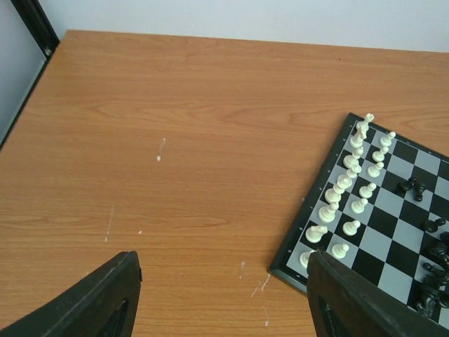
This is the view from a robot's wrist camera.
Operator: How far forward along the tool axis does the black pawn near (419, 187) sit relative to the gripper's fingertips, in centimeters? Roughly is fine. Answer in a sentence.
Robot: The along-axis distance from the fingertips to the black pawn near (419, 187) works out to 24 cm.
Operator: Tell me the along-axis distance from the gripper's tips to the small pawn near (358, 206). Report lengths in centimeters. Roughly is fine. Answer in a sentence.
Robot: Looking down the gripper's axis, the fingertips are behind the small pawn near (358, 206) by 22 cm.
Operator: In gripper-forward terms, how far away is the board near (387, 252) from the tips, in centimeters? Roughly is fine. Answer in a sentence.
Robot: Counting only the direction the gripper points, the board near (387, 252) is ahead of the jaw tips by 18 cm.
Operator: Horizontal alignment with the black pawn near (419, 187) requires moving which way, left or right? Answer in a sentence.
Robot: The black pawn near (419, 187) is positioned to the gripper's right.
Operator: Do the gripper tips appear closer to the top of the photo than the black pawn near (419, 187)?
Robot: No.
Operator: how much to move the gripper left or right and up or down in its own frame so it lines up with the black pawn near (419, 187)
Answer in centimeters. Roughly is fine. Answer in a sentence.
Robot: In the gripper's frame, pointing the fingers straight at the black pawn near (419, 187) calls for a shift of 25 cm right and 10 cm down.
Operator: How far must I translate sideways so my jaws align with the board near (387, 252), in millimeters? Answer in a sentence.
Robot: To line the gripper up with the board near (387, 252), it needs to move 191 mm right.
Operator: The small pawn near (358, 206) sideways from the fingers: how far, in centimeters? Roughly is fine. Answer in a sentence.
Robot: The side-to-side move that centers the gripper on the small pawn near (358, 206) is 17 cm right.
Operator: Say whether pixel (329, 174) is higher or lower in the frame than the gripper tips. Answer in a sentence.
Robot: In the frame, pixel (329, 174) appears higher than the gripper tips.
